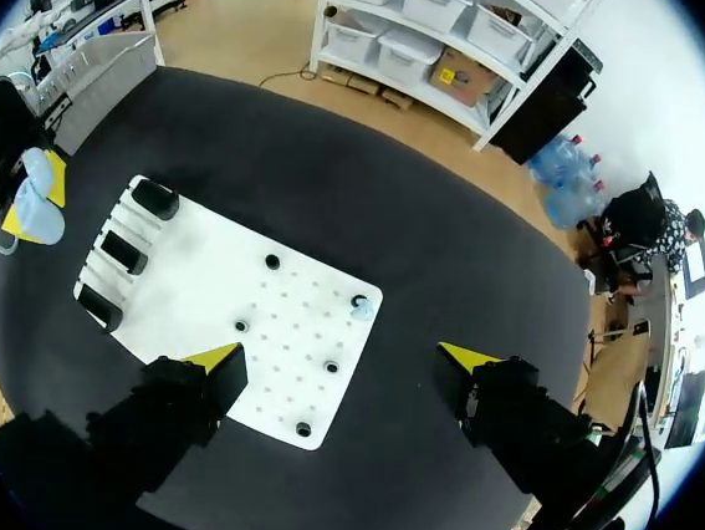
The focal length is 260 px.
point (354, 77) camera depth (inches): 51
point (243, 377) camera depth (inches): 4
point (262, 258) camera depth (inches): 9
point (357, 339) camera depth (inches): 9
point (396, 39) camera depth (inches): 39
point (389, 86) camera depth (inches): 53
